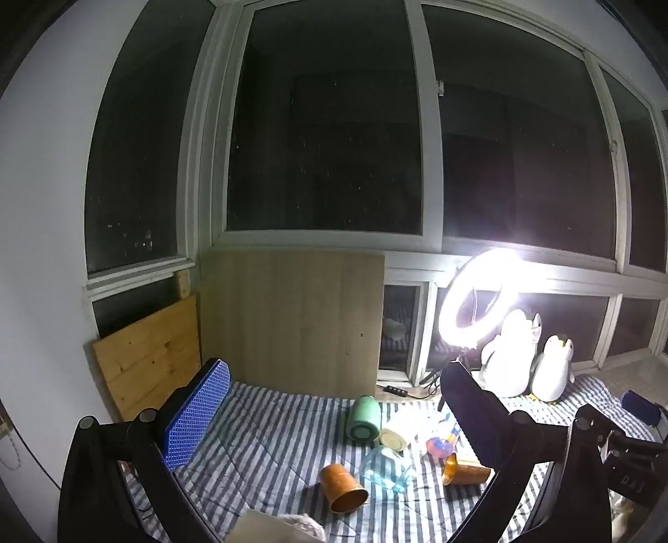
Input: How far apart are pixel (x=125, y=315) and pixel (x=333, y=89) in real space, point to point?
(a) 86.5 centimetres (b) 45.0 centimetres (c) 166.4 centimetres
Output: a
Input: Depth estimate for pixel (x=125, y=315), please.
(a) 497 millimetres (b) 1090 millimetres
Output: a
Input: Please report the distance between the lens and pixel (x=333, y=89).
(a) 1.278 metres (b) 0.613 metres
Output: b
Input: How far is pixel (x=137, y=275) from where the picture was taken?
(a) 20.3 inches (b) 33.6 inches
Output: a
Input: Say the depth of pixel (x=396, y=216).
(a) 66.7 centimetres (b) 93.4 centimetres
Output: a
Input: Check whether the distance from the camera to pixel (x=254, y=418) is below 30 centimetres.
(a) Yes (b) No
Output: b
